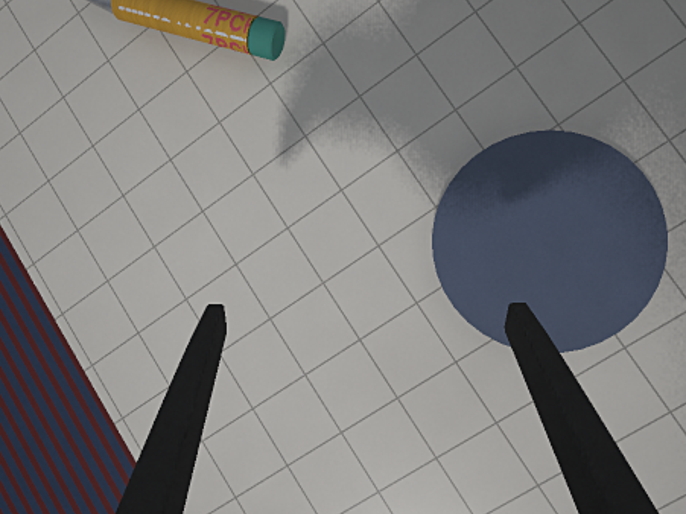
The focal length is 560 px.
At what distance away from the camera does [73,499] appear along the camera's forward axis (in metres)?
1.019

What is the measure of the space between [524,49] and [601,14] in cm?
3.1

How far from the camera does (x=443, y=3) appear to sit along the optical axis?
0.230 metres

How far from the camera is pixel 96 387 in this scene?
0.260 m

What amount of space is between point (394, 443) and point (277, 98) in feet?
0.511

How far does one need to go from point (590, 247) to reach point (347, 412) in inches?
4.66

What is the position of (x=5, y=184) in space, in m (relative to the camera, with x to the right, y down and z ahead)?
(-0.165, -0.035, 0.269)

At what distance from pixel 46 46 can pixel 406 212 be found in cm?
19.1

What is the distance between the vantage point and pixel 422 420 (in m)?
0.232

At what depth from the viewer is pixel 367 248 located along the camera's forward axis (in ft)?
0.774

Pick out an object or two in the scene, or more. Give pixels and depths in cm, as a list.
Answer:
- coaster [551, 237]: 21.8 cm
- marker [187, 19]: 23.5 cm

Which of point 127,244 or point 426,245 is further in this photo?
point 127,244

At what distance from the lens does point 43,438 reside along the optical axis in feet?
3.382

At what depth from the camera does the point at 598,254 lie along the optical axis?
21.5 centimetres

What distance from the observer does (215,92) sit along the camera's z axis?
0.249 metres

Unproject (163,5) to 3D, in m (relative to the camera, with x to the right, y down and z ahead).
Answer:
(-0.077, -0.107, 0.236)
